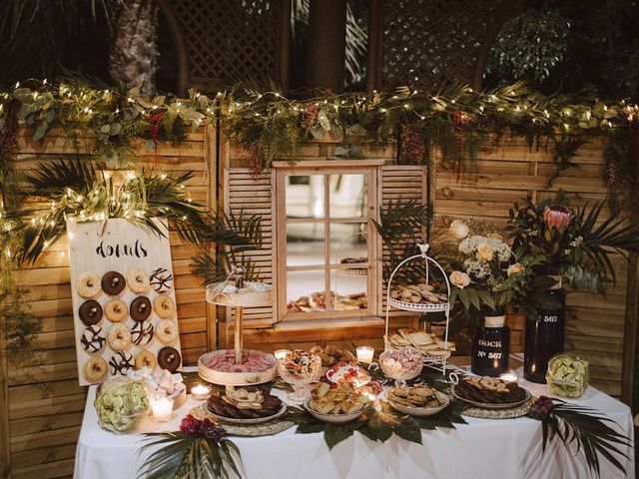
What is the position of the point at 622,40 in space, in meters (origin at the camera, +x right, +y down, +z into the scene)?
(2.87, -1.89, 6.73)

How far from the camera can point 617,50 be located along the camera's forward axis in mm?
6699

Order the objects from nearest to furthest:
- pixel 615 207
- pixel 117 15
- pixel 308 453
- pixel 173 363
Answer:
1. pixel 308 453
2. pixel 173 363
3. pixel 615 207
4. pixel 117 15

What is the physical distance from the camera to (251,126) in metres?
4.25

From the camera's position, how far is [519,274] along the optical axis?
13.1ft

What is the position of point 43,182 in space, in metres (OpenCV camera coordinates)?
(-1.55, -0.32, 3.98)

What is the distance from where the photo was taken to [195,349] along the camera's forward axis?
14.8 feet

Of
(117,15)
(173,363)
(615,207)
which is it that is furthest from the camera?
(117,15)

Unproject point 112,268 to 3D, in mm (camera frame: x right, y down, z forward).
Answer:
(-1150, 163, 3943)

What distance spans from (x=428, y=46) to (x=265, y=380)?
255 cm

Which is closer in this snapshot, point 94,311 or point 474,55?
point 94,311

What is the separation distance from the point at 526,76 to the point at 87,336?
5.49 metres

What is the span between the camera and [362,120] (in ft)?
14.5

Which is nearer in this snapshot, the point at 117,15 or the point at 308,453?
the point at 308,453

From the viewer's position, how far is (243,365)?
389 cm

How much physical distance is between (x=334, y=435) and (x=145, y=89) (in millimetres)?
5367

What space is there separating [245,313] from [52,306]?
3.74 feet

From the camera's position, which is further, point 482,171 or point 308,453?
point 482,171

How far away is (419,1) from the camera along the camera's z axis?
15.9 ft

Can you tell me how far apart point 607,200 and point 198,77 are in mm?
2831

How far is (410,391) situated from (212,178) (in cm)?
180

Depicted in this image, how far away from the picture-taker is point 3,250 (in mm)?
3977

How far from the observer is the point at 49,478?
4.31 meters
